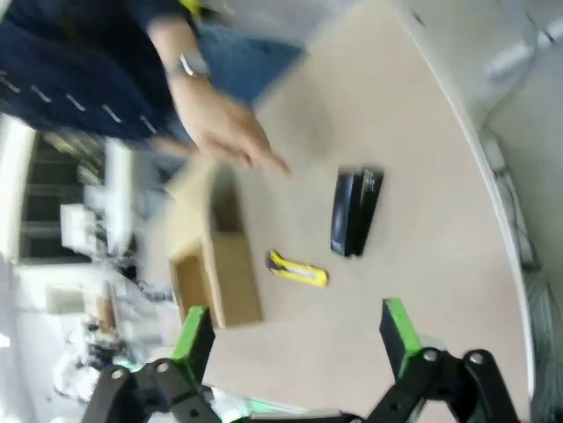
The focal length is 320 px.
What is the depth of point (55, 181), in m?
4.909
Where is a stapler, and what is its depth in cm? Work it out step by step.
Location: (356, 212)
Endpoints: (333, 207), (373, 214)
Span in the image = √((373 - 333)² + (214 - 207)²) = 41 px
True span ≈ 5.2 cm
Distance from the camera = focal length · true span / span in the image = 320 · 5.2 / 41 = 40.6 cm
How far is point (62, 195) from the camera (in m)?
4.974
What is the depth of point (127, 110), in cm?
65.1
